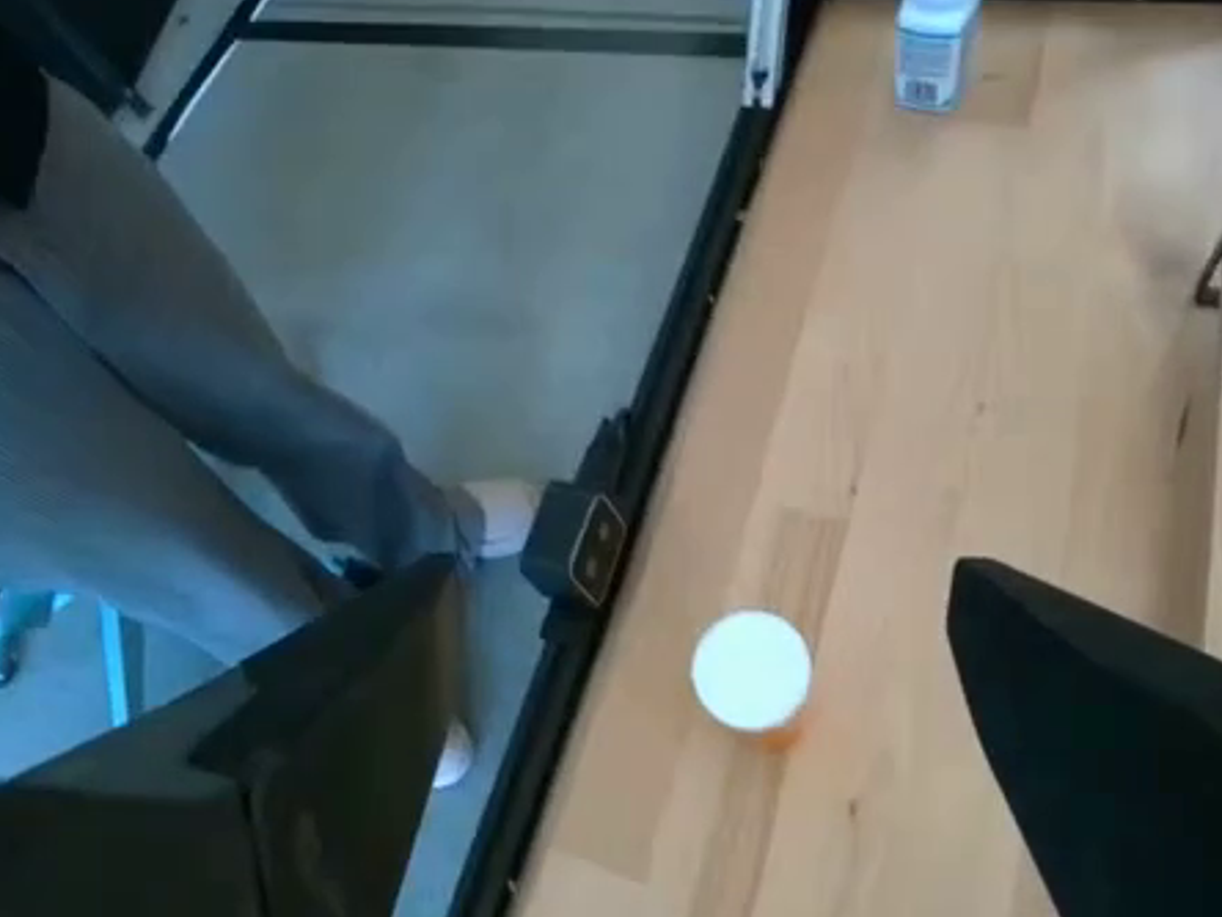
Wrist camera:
In the OpenGL convention, where the camera looks down the negative z axis, which object has a z value nearer to zero, the white cap at x=749, y=659 or the bottle at x=920, y=83? The white cap.
Which of the bottle at x=920, y=83 or the white cap at x=749, y=659 sits with a smaller gap to the image's upper border? The bottle.
